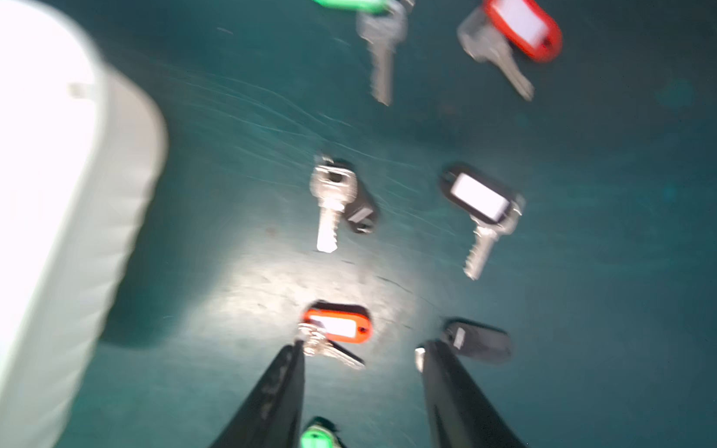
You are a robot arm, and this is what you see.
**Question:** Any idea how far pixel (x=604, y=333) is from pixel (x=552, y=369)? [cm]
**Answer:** Approximately 4.0 centimetres.

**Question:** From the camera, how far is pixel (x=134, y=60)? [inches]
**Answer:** Approximately 6.9 inches.

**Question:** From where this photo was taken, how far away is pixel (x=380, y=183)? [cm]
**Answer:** Approximately 18.7 centimetres.

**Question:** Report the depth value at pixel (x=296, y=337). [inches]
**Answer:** Approximately 8.3 inches.

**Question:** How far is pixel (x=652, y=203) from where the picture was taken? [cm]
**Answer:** Approximately 18.1 centimetres.

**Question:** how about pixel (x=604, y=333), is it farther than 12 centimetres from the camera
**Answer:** Yep.

